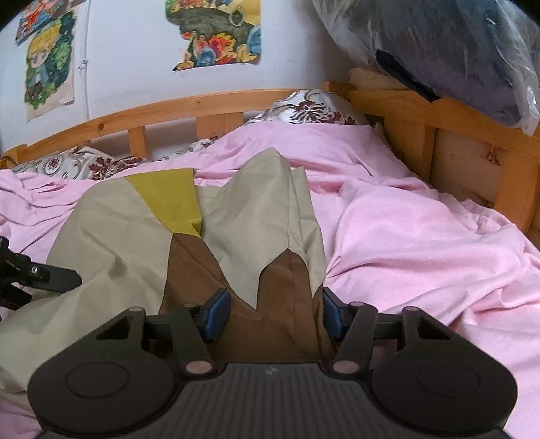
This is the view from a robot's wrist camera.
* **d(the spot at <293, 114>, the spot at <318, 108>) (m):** 0.05
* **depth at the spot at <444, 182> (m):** 0.29
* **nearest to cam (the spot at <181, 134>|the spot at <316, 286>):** spot at <316, 286>
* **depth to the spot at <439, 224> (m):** 0.19
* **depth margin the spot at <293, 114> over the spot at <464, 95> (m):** 0.27
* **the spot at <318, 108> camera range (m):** 0.40
